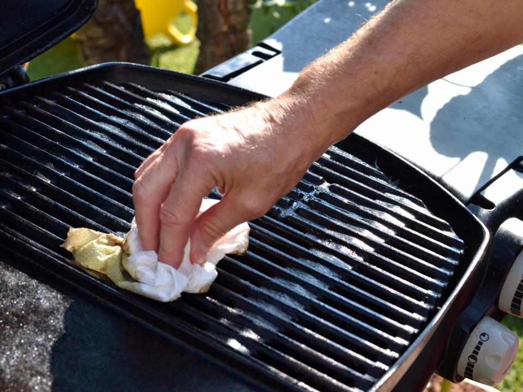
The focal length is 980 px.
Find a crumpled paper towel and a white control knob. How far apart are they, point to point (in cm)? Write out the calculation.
Crumpled paper towel: at (146, 262), depth: about 75.0 cm
White control knob: at (488, 353), depth: about 79.7 cm
Gap across the image: about 28.3 cm
Depth gap = 79.7 - 75.0 = 4.7 cm
Total distance = sqrt(gap across the image^2 + depth gap^2) = sqrt(28.3^2 + 4.7^2) = 28.7 cm
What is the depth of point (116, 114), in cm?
95.3
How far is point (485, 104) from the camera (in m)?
0.999
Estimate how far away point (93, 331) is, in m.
0.722
